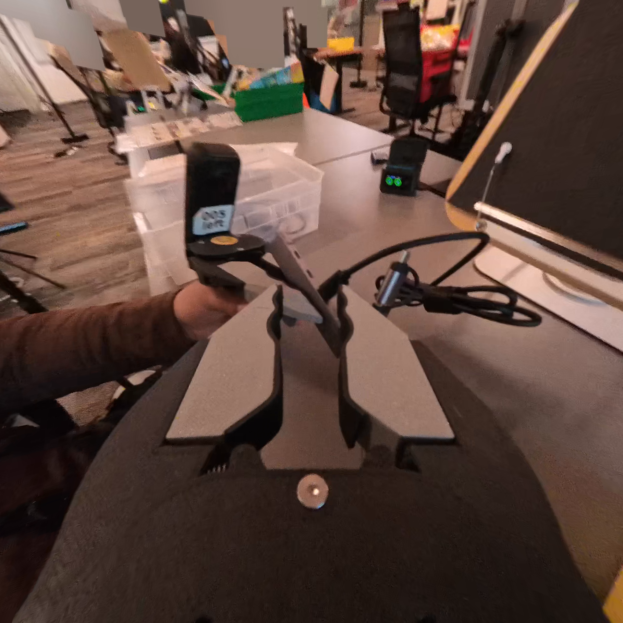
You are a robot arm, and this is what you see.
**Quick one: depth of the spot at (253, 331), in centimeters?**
9.7

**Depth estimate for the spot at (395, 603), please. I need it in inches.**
1.5

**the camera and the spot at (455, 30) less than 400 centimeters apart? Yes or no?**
yes

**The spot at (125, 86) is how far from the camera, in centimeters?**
258.5

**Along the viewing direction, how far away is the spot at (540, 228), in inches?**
10.9

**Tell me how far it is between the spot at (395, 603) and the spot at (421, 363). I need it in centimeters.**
5.7

